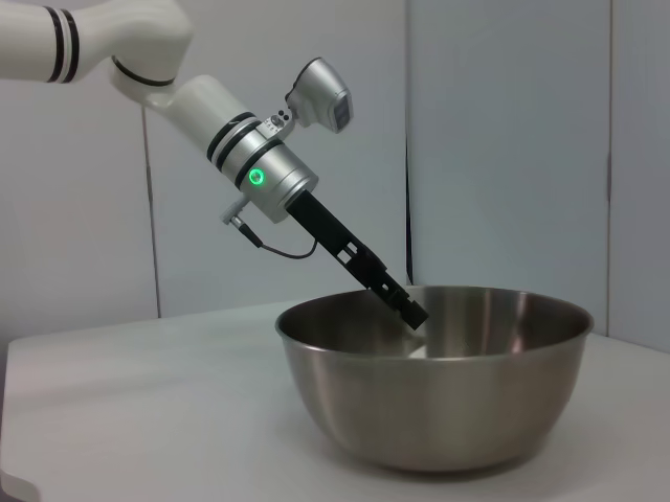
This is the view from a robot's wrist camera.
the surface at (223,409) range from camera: 21.2 inches
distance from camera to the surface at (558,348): 15.1 inches
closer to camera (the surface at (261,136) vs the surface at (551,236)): the surface at (261,136)
